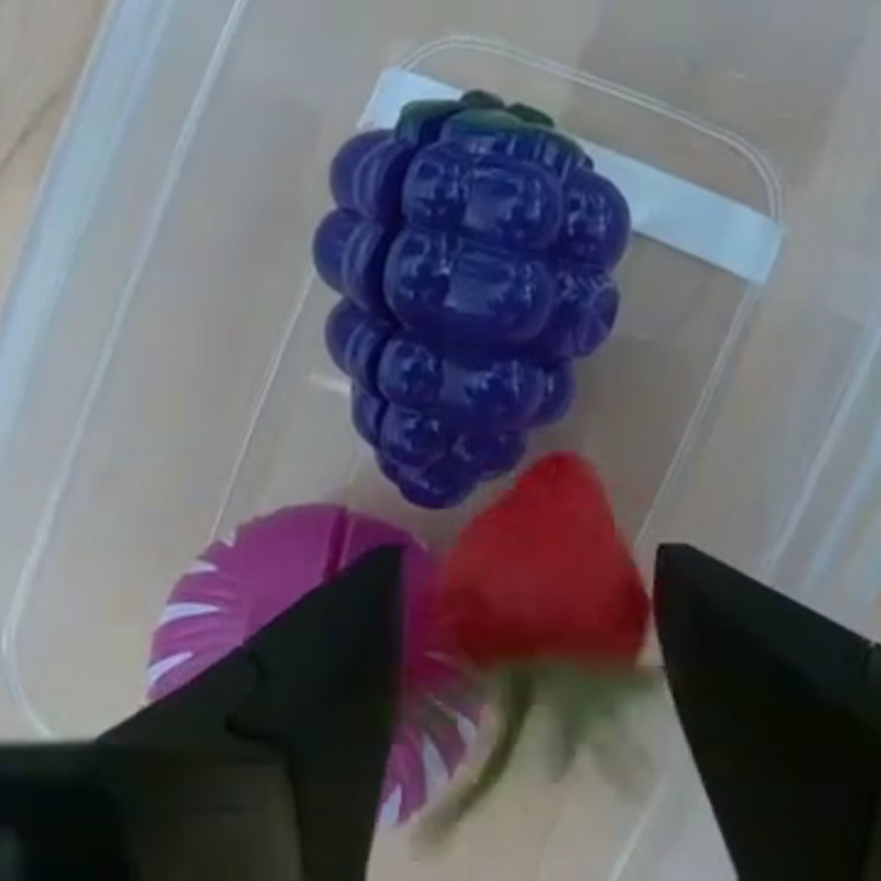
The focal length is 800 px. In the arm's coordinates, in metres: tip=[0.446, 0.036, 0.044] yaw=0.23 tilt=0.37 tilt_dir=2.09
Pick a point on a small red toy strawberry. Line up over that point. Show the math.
Small red toy strawberry: pixel (537, 576)
Spot straight below the gripper: (537, 578)
Gap right in the picture ~ 0.000 m
Gap up in the picture ~ 0.001 m
Picture right, in the arm's axes = (cos(yaw), sin(yaw)) = (cos(0.23), sin(0.23)) = (0.974, 0.228)
Picture up, in the arm's axes = (-sin(yaw), cos(yaw)) = (-0.228, 0.974)
Move = gap right * picture right + gap up * picture up = 0.000 * (0.974, 0.228) + 0.001 * (-0.228, 0.974) = (0.000, 0.001) m
Target = tip + move = (0.446, 0.036) + (0.000, 0.001) = (0.446, 0.037) m
Distance to move = sqrt(0.000**2 + 0.001**2) = 0.001 m
Lined up before the move (within 0.02 m)? 0.001 < 0.02, so yes
